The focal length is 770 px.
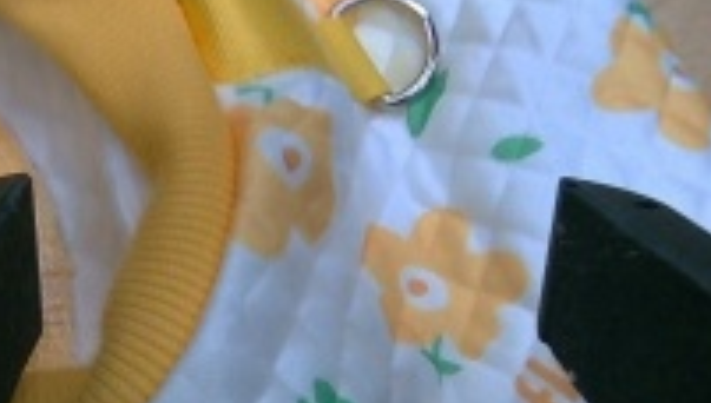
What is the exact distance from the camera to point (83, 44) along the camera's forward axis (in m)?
0.112

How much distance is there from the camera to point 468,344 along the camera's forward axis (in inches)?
5.18

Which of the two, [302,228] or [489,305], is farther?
[489,305]

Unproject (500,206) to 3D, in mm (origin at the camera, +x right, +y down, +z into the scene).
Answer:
(24, 1, 139)

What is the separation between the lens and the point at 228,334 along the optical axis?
0.092 meters

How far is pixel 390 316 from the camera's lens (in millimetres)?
130

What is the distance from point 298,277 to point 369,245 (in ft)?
0.110

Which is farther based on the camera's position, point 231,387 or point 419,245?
point 419,245

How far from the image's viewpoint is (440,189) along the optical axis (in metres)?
0.146

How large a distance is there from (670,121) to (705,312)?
7.5cm

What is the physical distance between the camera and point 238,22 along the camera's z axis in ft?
0.379

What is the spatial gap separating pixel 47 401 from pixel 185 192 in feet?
0.107

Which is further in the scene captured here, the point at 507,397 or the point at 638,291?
the point at 507,397

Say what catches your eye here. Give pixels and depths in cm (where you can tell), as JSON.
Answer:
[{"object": "garment", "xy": [390, 167], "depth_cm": 14.8}, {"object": "metal ring", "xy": [390, 40]}]

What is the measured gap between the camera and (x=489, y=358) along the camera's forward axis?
0.130 meters

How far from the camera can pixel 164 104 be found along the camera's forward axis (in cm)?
10.7

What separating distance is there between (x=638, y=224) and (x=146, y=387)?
58 mm

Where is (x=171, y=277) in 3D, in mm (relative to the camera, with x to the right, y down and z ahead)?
(-23, 9, 93)
